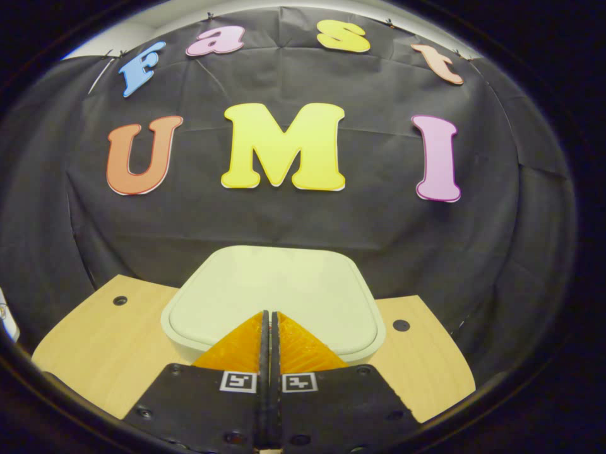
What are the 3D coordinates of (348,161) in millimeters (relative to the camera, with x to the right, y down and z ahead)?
(130, -202, 521)

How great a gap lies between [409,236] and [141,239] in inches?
34.20

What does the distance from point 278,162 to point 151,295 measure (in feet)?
2.054

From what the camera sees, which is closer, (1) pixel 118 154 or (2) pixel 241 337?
(2) pixel 241 337

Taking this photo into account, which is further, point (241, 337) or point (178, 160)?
point (178, 160)

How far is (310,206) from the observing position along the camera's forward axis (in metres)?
0.560

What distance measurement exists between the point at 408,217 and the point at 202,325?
57.6 cm

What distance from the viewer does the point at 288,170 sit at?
0.531m

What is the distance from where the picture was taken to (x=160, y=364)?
0.851 feet

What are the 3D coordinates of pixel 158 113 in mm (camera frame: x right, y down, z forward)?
(-452, -440, 430)

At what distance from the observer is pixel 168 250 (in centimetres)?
54.9

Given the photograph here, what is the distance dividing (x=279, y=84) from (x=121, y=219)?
0.719 m

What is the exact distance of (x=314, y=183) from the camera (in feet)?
1.774

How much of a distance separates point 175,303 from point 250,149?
486mm

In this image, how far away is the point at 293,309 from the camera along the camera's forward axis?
6.78 inches

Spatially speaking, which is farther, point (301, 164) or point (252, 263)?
point (301, 164)

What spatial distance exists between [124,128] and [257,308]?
2.576 feet

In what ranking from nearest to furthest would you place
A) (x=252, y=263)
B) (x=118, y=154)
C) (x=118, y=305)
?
1. (x=252, y=263)
2. (x=118, y=305)
3. (x=118, y=154)

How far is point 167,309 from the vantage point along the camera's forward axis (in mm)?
140

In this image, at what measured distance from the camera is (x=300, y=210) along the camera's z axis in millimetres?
563

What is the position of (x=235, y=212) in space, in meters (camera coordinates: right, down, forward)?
(-0.190, -0.047, 0.555)

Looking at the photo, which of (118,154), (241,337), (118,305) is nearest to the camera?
(241,337)

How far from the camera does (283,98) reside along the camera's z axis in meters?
0.468
